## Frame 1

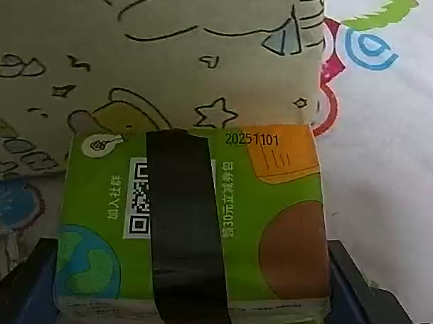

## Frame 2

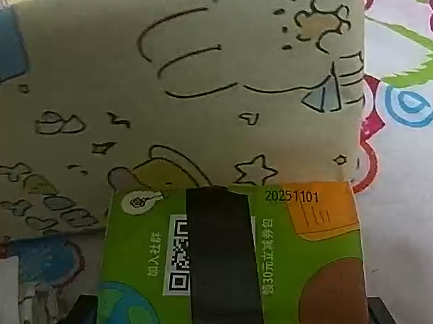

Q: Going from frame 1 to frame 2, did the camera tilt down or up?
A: up
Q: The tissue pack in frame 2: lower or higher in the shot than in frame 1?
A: lower
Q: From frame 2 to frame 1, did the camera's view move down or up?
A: down
